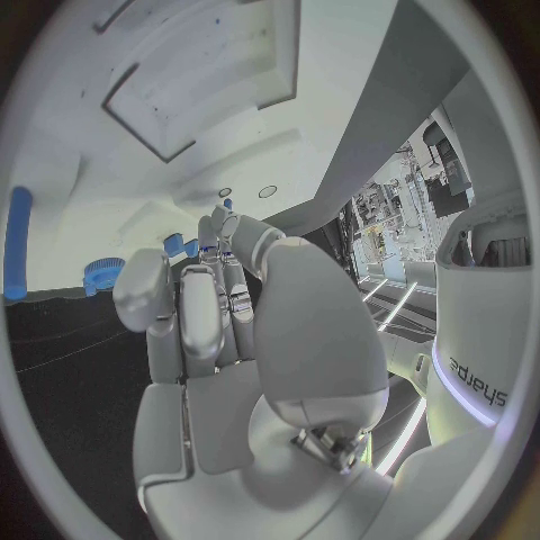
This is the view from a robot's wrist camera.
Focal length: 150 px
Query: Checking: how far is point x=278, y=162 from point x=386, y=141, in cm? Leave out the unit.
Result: 15.9
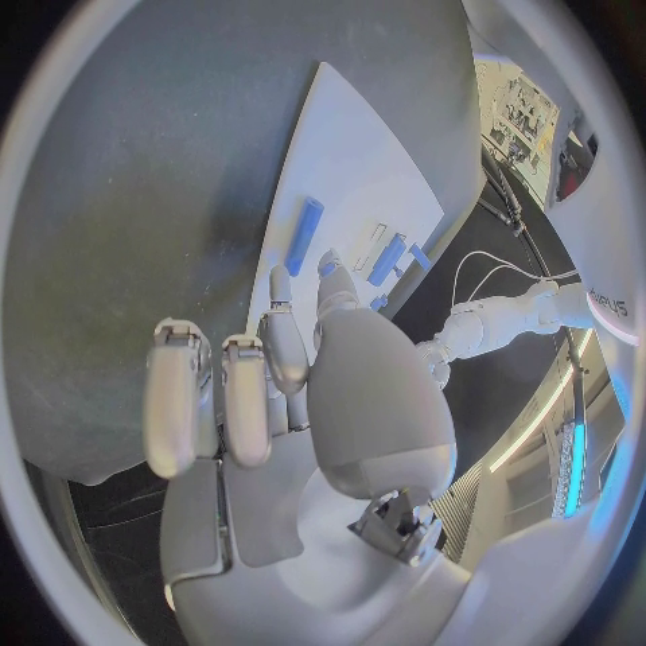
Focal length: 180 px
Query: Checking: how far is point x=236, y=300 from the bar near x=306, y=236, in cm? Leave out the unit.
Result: 7.5
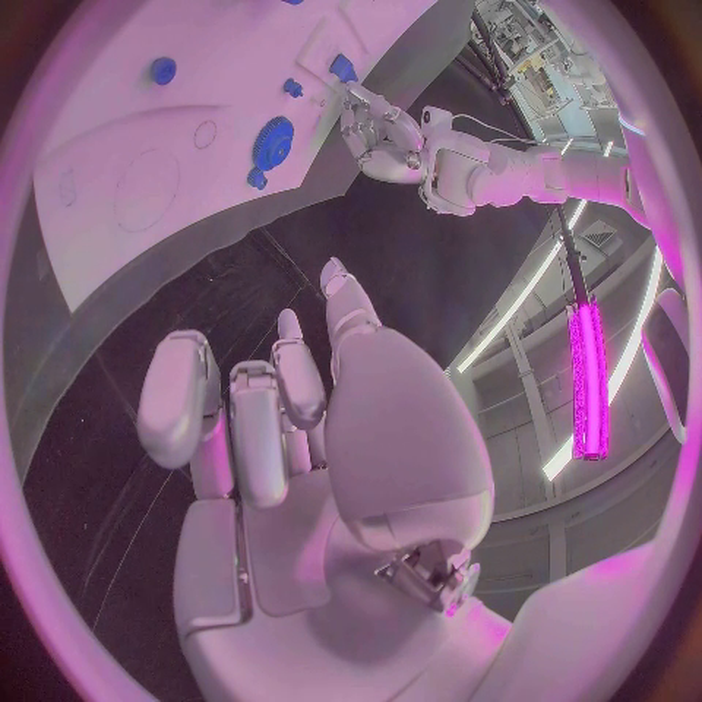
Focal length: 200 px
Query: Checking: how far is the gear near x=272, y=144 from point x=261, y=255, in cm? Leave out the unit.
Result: 74.9
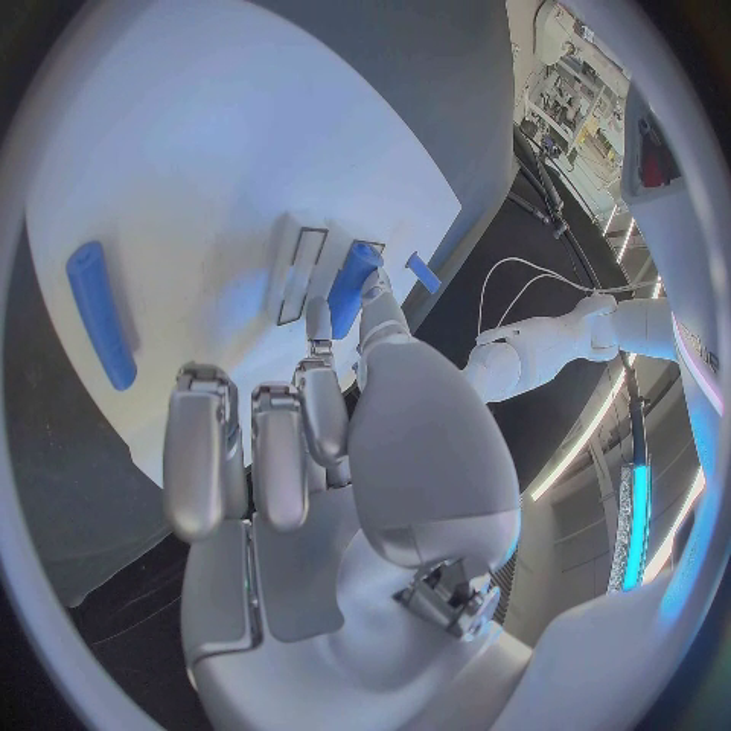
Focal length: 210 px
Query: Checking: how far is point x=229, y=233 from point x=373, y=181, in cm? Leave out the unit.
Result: 9.3
